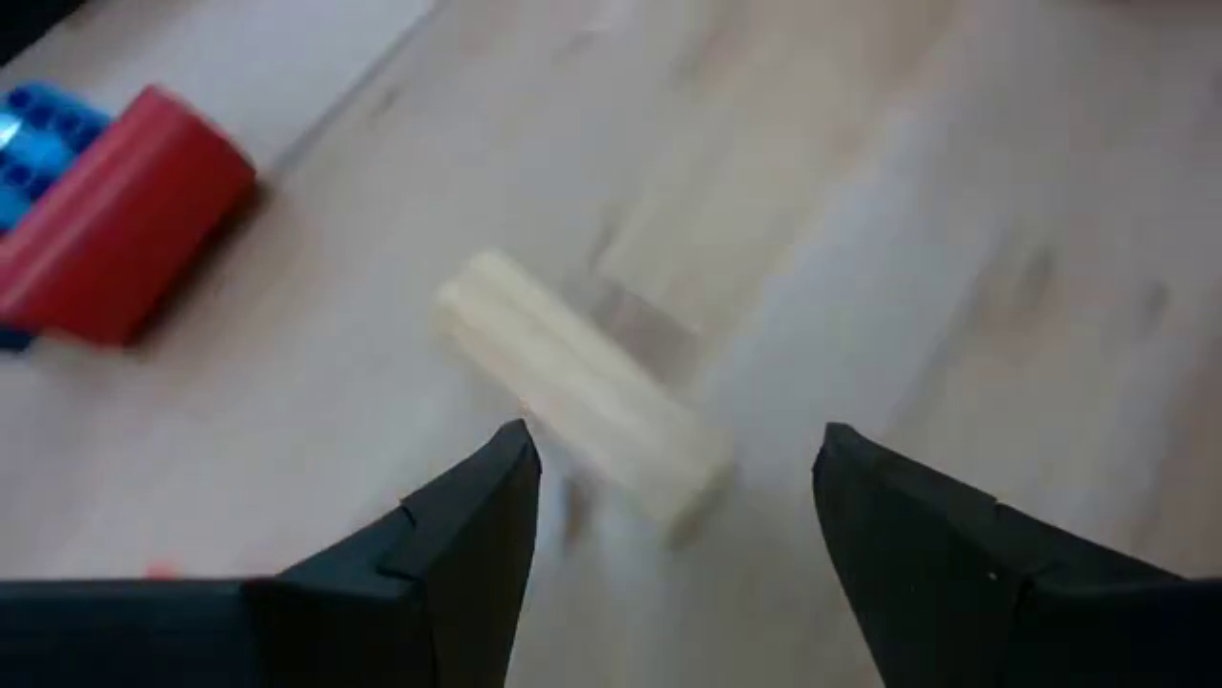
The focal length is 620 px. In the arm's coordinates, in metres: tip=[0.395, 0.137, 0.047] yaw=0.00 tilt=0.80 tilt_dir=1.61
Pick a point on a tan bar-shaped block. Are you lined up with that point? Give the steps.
Tan bar-shaped block: pixel (581, 392)
Going straight down, the gripper lands at: (668, 491)
Offset right in the image ≈ -0.019 m
Offset up in the image ≈ 0.022 m
Image right, in the arm's axes = (cos(yaw), sin(yaw)) = (cos(0.00), sin(0.00)) = (1.000, 0.000)
Image up, in the arm's axes = (-sin(yaw), cos(yaw)) = (0.000, 1.000)
Move = offset right × image right + offset up × image up = -0.019 × (1.000, 0.000) + 0.022 × (0.000, 1.000) = (-0.019, 0.022) m
Target = tip + move = (0.395, 0.137) + (-0.019, 0.022) = (0.376, 0.159) m
Length of the move = √((-0.019)² + 0.022²) = 0.029 m
Lined up (within 0.02 m)? 0.029 ≥ 0.02, so no
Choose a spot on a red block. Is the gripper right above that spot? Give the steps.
Red block: pixel (121, 215)
Going straight down, the gripper lands at: (668, 491)
Offset right in the image ≈ -0.121 m
Offset up in the image ≈ 0.056 m
Image right, in the arm's axes = (cos(yaw), sin(yaw)) = (cos(0.00), sin(0.00)) = (1.000, 0.000)
Image up, in the arm's axes = (-sin(yaw), cos(yaw)) = (0.000, 1.000)
Move = offset right × image right + offset up × image up = -0.121 × (1.000, 0.000) + 0.056 × (0.000, 1.000) = (-0.121, 0.056) m
Target = tip + move = (0.395, 0.137) + (-0.121, 0.056) = (0.274, 0.193) m
Length of the move = √((-0.121)² + 0.056²) = 0.133 m
Lined up (within 0.02 m)? 0.133 ≥ 0.02, so no
